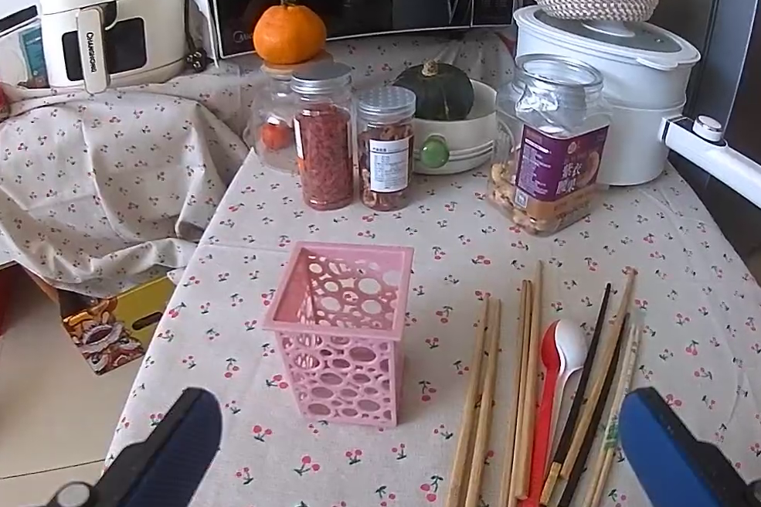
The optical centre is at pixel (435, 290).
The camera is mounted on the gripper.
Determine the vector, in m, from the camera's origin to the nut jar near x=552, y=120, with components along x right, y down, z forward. 0.121, -0.125, 0.404
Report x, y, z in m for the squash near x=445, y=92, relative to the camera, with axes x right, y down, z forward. 0.031, -0.188, 0.515
